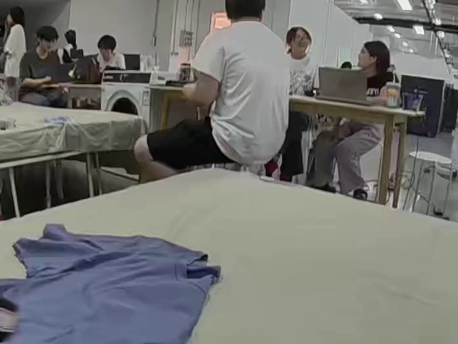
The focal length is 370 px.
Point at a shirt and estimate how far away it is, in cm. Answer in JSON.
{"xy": [245, 56], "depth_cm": 154.2}
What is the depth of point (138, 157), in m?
1.639
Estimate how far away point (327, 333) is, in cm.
49.1
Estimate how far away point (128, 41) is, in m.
6.790
